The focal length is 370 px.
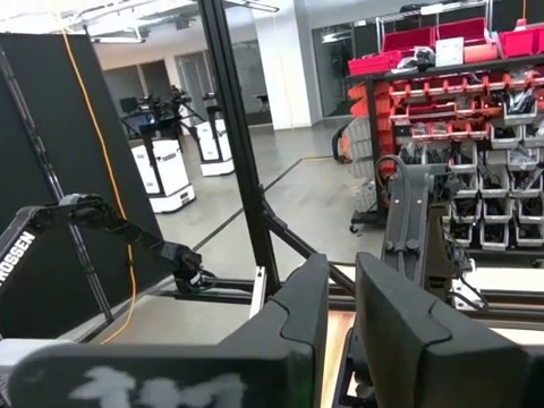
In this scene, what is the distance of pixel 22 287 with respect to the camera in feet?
7.07

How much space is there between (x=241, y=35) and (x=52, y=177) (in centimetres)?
436.6

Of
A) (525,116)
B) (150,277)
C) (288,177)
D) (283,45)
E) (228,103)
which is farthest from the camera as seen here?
(283,45)

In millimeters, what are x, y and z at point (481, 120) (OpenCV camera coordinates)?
(1186, -473, 1972)

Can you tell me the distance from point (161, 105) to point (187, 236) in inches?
60.71

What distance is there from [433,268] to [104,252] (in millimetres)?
2311

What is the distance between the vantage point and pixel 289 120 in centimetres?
595.1

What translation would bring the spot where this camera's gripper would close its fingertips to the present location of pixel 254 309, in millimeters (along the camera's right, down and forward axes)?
(-56, 209, 684)

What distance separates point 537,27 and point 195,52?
4403 millimetres

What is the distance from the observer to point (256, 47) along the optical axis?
5726 mm

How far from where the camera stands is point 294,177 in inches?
181.98

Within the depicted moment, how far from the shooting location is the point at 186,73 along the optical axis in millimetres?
5196

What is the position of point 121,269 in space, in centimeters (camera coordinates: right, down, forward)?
(-102.4, 44.7, 259.1)

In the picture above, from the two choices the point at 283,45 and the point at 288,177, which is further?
the point at 283,45

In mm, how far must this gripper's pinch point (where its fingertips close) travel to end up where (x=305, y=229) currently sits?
3050

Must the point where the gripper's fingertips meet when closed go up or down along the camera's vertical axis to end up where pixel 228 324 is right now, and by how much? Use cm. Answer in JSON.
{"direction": "down", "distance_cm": 69.7}

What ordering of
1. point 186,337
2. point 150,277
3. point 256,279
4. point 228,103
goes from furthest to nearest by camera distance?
point 150,277
point 186,337
point 256,279
point 228,103

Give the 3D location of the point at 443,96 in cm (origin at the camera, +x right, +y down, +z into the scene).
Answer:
(99.3, -62.0, 203.1)

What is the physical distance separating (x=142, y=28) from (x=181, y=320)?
13.867 feet

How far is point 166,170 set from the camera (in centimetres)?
410.2

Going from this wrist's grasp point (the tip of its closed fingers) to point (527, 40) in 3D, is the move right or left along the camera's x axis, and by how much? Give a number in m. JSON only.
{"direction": "right", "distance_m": 1.261}

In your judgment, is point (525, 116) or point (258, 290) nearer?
point (258, 290)

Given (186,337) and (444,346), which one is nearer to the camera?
(444,346)

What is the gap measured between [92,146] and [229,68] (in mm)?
1989

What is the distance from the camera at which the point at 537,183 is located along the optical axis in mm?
1924

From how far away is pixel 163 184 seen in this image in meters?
4.10

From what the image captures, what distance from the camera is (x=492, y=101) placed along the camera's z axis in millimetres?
1910
